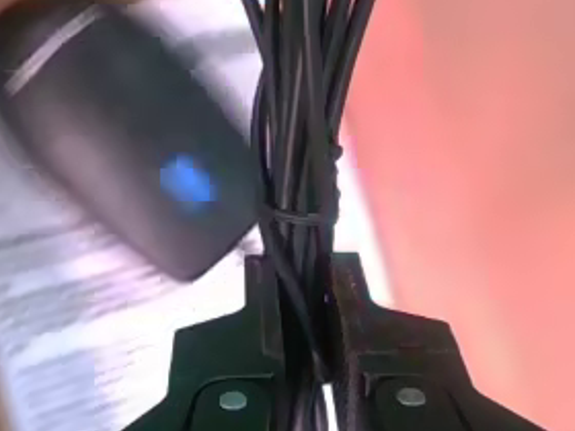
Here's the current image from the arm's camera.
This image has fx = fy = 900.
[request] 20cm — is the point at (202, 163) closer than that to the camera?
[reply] no
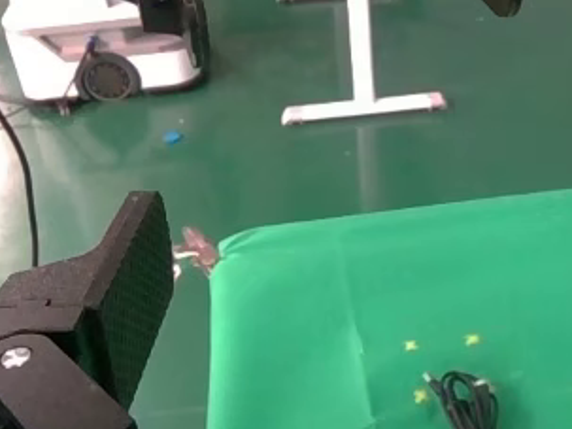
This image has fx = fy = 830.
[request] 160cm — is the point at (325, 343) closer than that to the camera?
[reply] yes
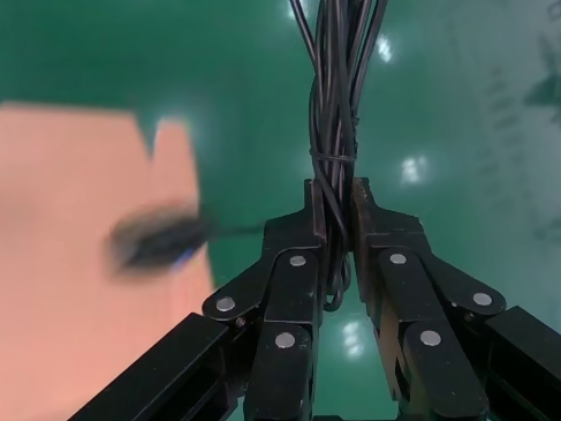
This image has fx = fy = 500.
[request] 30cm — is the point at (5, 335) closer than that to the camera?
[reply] no
